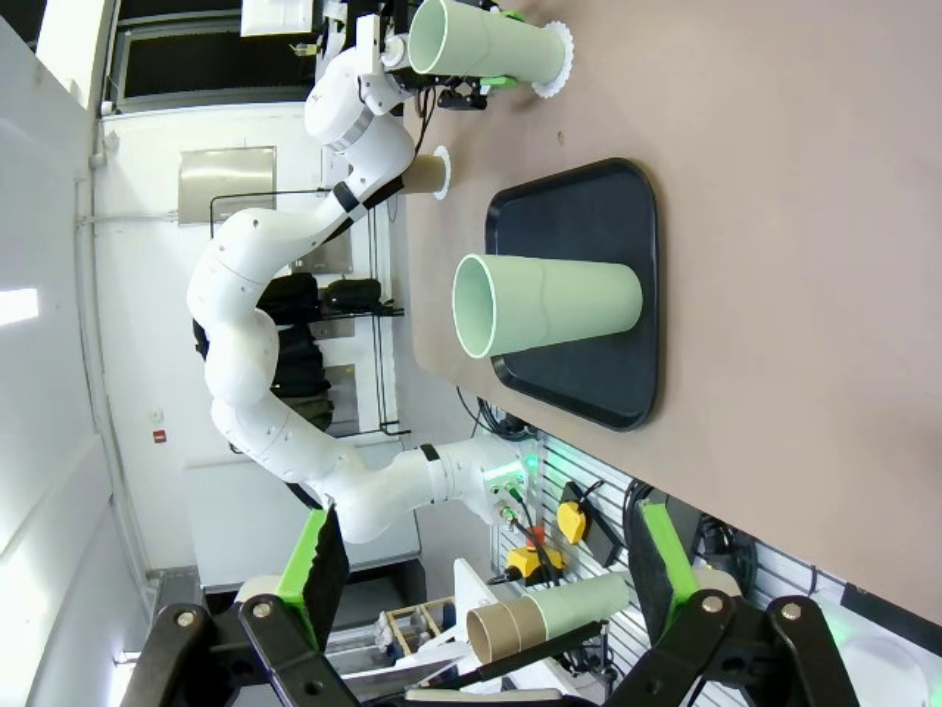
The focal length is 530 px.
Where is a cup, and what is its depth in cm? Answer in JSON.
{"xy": [515, 302], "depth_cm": 40.9}
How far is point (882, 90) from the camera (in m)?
0.23
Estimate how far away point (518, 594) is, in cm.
102.9
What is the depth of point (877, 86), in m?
0.23
